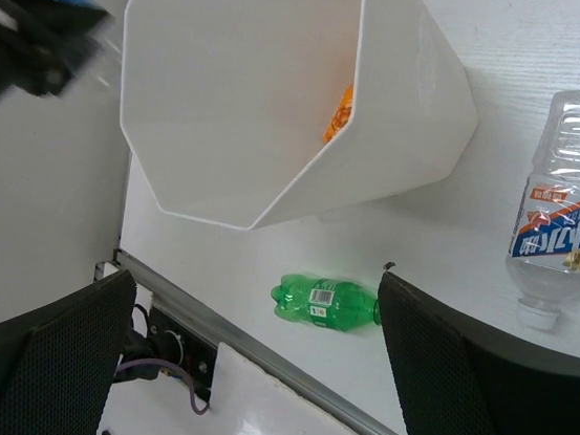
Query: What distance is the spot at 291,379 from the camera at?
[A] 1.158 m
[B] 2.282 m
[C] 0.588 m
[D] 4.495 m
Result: C
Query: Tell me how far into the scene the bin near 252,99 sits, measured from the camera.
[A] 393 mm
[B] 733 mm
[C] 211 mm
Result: A
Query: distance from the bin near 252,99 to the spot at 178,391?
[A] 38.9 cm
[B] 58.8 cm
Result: B
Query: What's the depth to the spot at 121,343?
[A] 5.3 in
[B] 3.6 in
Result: A
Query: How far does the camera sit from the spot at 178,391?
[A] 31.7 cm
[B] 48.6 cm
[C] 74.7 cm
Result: C
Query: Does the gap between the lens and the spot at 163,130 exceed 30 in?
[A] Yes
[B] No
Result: B
